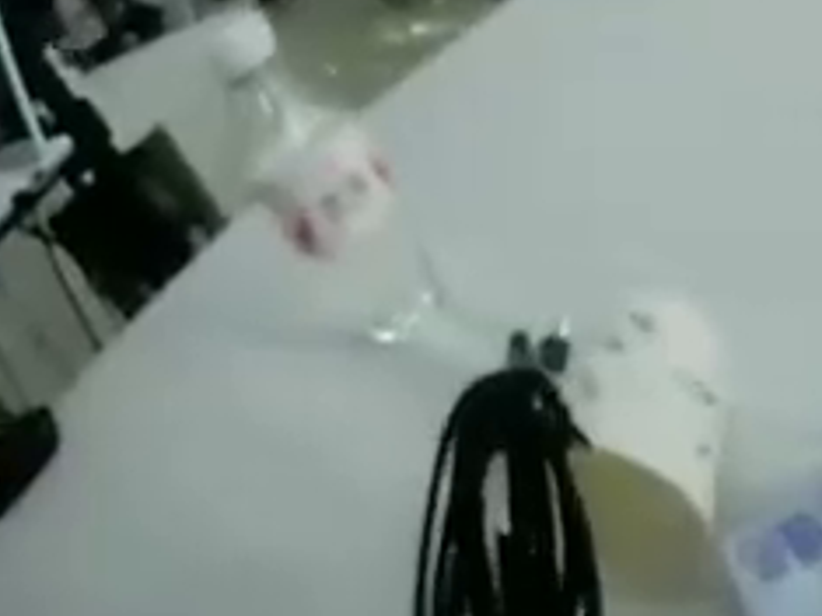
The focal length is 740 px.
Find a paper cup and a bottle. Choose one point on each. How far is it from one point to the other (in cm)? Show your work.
Paper cup: pixel (645, 386), depth ≈ 21.3 cm
Bottle: pixel (327, 190), depth ≈ 31.6 cm
Offset in the image plane ≈ 14.8 cm
Depth offset = 31.6 - 21.3 = 10.3 cm
Distance = √(offset in the image plane² + depth offset²) = √(14.8² + 10.3²) = 18.0 cm
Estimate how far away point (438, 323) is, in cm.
37.6
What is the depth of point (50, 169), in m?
0.523
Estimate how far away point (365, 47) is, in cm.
371.6
